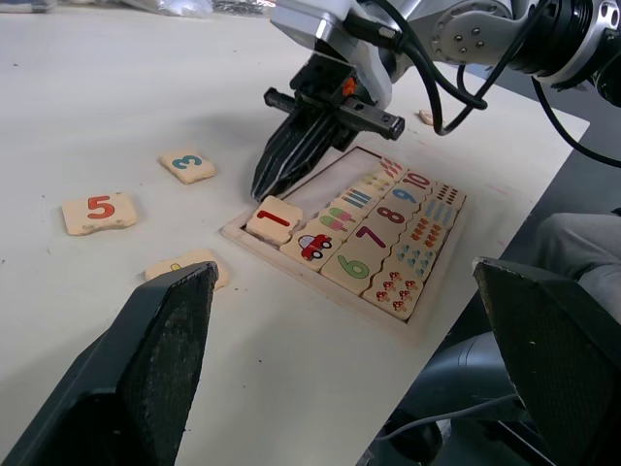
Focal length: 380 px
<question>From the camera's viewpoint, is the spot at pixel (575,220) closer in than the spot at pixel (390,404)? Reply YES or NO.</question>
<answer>NO</answer>
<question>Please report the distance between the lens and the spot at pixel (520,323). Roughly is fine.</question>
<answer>82 millimeters from the camera.</answer>
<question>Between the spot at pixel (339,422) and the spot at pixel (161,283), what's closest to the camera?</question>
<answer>The spot at pixel (161,283) is closer to the camera.</answer>
